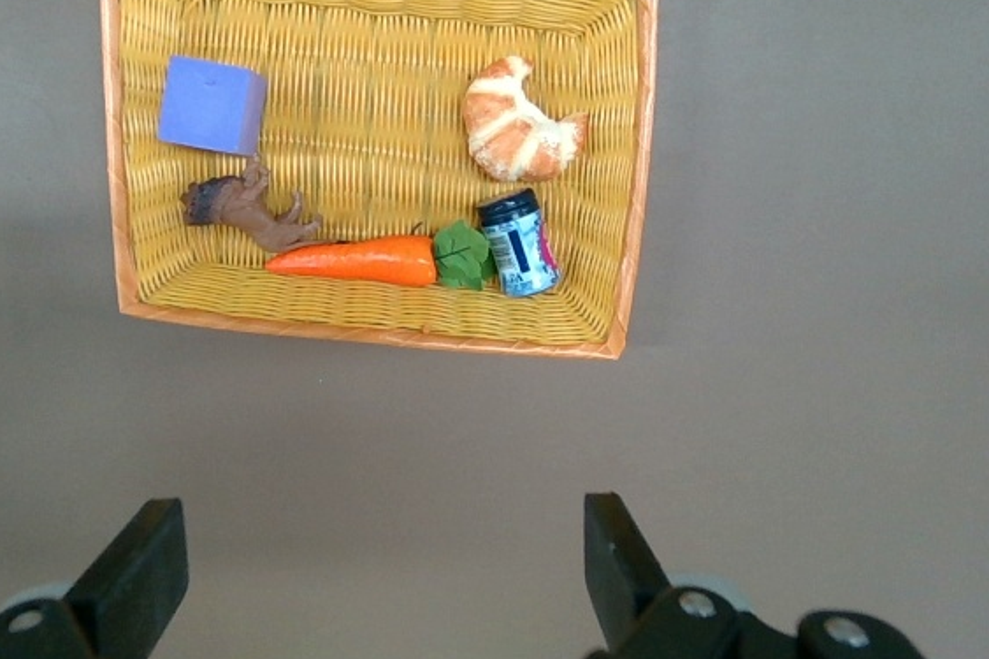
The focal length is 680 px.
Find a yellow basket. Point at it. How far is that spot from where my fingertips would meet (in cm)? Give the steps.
Where the fingertips would meet: at (388, 505), depth ≈ 16.4 cm
Yellow basket: at (368, 36), depth ≈ 53.4 cm
Ahead = object depth - fingertip depth = 53.4 - 16.4 = 37.0 cm
Right of the fingertips ≈ -4.0 cm
Down from the fingertips ≈ -23.4 cm
Straight-line distance = √(ahead² + right² + down²) = √(37.0² + (-4.0)² + (-23.4)²) = 44.0 cm
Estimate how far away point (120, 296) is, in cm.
51.4
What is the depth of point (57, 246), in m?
0.57
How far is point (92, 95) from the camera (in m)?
0.55
